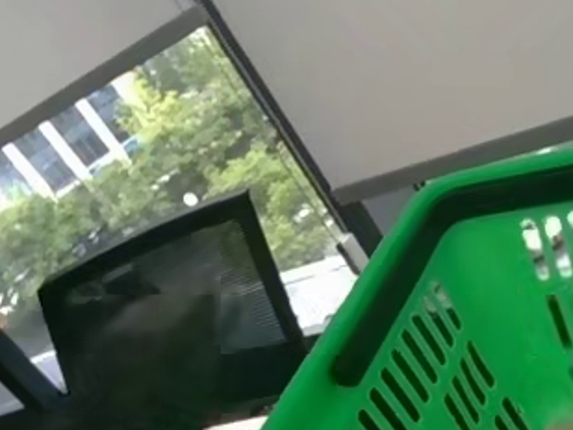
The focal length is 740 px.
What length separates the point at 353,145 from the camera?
35.49 inches

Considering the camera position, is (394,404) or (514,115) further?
(514,115)

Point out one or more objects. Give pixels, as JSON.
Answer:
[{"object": "dark office chair", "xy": [164, 284]}]

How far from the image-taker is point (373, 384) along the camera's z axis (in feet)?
1.046

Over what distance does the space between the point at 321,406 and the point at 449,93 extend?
562mm

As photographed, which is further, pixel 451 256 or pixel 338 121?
pixel 338 121

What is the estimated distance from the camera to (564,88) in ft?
2.370

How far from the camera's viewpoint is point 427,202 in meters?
0.376

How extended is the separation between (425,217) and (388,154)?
522 mm

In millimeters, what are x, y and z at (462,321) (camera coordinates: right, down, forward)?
(89, 54, 363)

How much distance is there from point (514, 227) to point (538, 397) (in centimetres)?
10.0

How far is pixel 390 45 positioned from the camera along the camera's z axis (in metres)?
0.799

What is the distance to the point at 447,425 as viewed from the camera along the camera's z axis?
1.117 ft

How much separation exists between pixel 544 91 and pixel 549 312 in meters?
0.431

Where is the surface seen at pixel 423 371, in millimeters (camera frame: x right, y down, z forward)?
(65, 75, 340)

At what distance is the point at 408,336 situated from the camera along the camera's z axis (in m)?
0.339

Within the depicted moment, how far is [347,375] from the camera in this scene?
308 mm
